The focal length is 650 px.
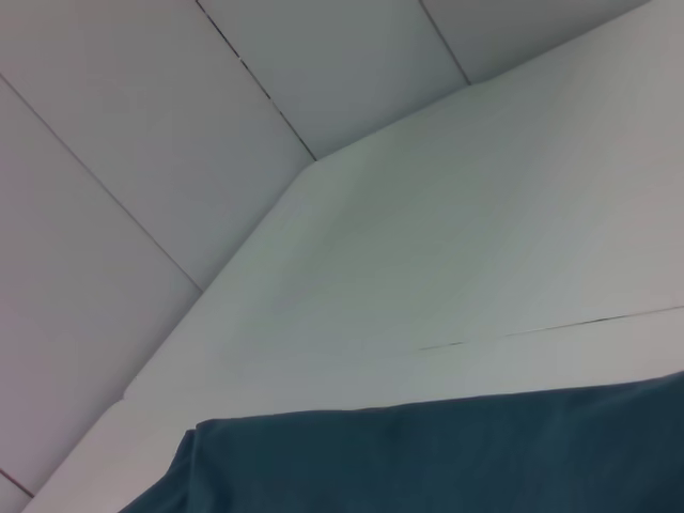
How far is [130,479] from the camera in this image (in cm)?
69.7

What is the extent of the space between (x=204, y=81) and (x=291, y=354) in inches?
24.70

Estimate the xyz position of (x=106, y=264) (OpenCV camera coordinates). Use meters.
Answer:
(-0.356, 0.008, 0.962)

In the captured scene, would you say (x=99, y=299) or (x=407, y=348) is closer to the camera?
(x=407, y=348)

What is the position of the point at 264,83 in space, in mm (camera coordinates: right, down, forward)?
(-153, -323, 1195)

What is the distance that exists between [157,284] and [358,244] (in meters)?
0.383

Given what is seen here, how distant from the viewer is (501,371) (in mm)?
452

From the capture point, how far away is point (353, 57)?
1074mm

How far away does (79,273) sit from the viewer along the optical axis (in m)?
0.933

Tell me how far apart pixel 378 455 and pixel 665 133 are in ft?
1.205

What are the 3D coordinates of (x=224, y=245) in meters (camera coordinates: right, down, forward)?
(-0.212, -0.024, 1.115)

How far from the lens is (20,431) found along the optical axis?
2.800 ft

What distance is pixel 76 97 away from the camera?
0.957 m

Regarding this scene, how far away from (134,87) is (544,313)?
2.603 feet

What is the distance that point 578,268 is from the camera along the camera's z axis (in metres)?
0.490

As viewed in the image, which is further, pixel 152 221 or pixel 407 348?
pixel 152 221

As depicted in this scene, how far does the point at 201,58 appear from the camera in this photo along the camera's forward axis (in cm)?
112.1

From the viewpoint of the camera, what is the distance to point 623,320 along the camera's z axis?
0.420 meters

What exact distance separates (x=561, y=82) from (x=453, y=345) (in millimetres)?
439

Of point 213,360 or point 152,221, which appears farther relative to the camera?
point 152,221

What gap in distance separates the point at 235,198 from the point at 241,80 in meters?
0.218

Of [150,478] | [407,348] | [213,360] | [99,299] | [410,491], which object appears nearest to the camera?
[410,491]

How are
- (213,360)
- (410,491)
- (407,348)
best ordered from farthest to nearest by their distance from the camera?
1. (213,360)
2. (407,348)
3. (410,491)
